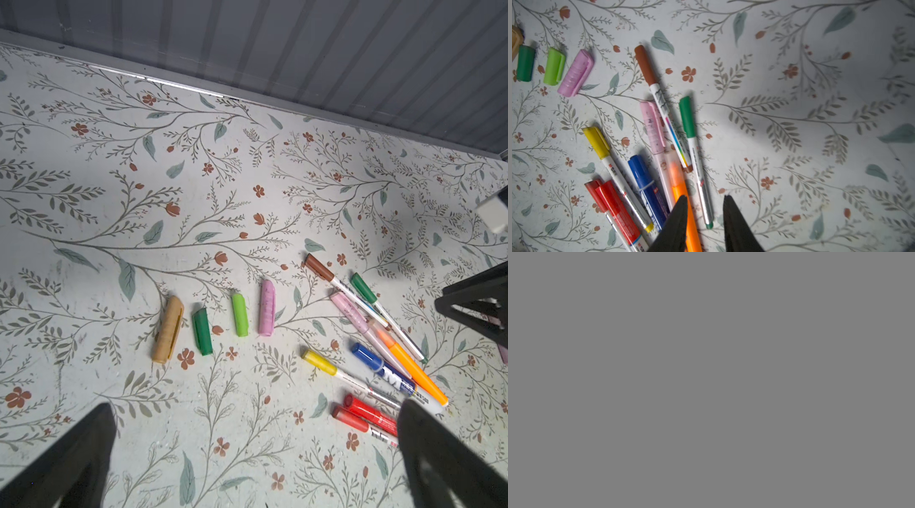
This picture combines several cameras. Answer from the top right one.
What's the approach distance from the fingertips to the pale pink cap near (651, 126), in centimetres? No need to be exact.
8 cm
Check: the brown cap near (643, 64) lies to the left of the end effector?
Yes
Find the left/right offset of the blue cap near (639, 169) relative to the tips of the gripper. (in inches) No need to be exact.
Left by 3 in
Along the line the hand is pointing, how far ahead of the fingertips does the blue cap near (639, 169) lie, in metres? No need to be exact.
0.06 m
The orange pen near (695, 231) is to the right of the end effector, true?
No
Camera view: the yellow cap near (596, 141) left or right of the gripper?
Left
